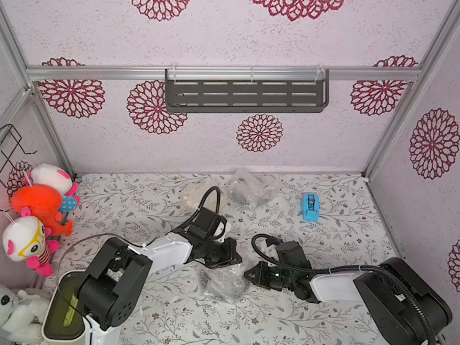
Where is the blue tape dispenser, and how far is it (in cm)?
(311, 202), 109.8 cm
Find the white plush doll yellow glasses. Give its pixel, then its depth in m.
(24, 239), 0.816 m
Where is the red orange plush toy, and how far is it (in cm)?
(40, 201), 90.4 cm
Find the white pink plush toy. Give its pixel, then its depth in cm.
(54, 176), 96.3 cm
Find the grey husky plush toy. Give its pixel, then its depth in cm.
(20, 316), 77.9 cm
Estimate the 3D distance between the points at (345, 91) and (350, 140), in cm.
21.3
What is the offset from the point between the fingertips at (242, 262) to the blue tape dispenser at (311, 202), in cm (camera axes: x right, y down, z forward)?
26.1, -17.6, 16.5
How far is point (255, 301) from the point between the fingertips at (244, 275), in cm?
8.2
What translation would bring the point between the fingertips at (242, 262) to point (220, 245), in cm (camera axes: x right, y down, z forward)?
-6.9, -6.0, -8.3
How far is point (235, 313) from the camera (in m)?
0.890
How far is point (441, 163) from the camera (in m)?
0.913
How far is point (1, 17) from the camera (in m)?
0.817
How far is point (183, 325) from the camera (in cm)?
87.2
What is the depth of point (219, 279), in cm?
90.3
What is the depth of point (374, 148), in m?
1.192
